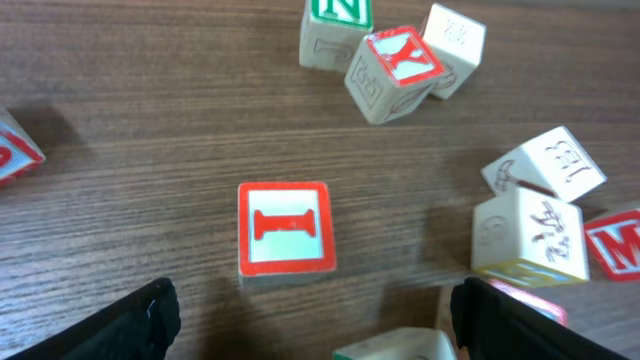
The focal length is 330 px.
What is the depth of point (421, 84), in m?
0.147
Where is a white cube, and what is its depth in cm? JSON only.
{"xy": [530, 253], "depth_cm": 12.0}
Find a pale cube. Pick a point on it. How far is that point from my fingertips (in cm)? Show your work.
Where the fingertips would meet: at (318, 295), depth ~ 9.5 cm
Pale cube: at (396, 70), depth ~ 14.2 cm
Forward = object depth - fingertip depth = 14.2 - 9.5 = 4.7 cm
Right of the fingertips ~ 3.4 cm
Down from the fingertips ~ -8.2 cm
Total distance = sqrt(forward**2 + right**2 + down**2) = sqrt(4.7**2 + 3.4**2 + (-8.2)**2) = 10.0 cm
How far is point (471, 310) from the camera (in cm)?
9.1
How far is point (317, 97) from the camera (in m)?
0.166
